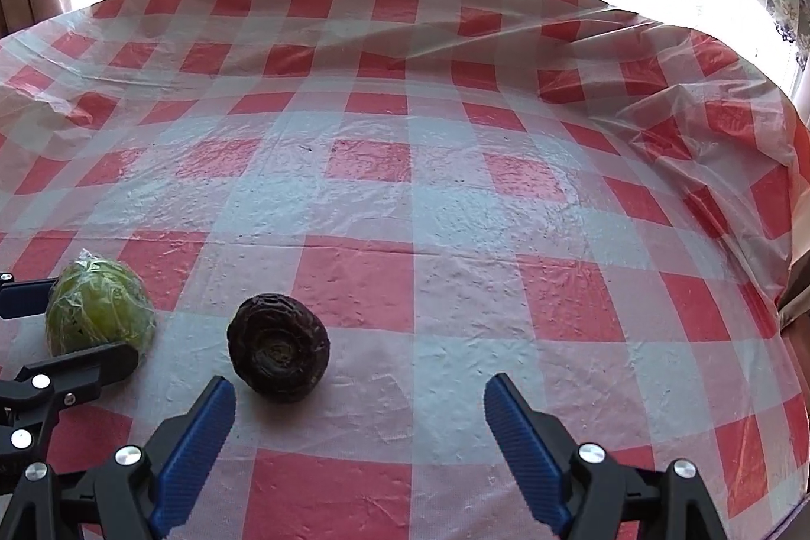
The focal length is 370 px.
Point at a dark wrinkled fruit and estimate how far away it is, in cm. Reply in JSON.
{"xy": [278, 345], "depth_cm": 12.4}
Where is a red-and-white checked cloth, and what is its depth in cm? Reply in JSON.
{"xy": [488, 169], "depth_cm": 24.3}
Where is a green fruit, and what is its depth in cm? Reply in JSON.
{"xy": [97, 303], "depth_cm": 12.3}
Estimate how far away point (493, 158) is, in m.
0.255
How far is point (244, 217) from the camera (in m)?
0.203
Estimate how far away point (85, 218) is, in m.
0.208
